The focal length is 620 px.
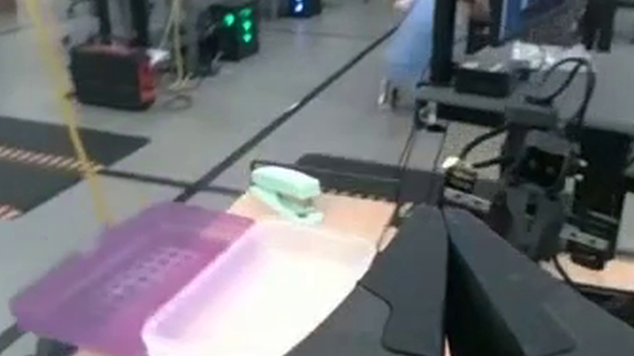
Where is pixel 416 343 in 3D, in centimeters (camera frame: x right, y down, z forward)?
(1.0, 1.7, 6.3)

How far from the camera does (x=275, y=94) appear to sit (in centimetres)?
437.4

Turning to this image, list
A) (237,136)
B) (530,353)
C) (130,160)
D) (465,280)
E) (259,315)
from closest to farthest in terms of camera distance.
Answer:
(530,353)
(465,280)
(259,315)
(130,160)
(237,136)

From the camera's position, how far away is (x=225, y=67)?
4966mm

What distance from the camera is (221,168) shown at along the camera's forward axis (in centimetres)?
330.1

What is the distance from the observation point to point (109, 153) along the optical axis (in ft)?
11.492

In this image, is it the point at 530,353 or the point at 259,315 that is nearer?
the point at 530,353

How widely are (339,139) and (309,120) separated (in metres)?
0.354

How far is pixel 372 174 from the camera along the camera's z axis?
316.8cm

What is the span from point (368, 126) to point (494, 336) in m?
3.761

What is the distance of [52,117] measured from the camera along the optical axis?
157.78 inches

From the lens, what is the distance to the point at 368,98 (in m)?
4.307

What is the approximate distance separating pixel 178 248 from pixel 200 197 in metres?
2.375

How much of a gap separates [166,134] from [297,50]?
2.025m

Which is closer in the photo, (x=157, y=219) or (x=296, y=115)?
(x=157, y=219)

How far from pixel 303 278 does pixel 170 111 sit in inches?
143.73

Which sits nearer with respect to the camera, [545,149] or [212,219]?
[545,149]

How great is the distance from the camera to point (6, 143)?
3629 mm

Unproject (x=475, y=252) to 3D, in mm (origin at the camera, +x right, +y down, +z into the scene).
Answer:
(22, 10, 86)

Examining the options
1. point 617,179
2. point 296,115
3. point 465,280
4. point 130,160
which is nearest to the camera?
point 465,280

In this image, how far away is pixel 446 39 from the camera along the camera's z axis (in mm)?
1232

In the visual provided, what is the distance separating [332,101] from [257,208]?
350.4 cm

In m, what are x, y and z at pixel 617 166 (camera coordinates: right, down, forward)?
(0.558, -0.020, 1.089)
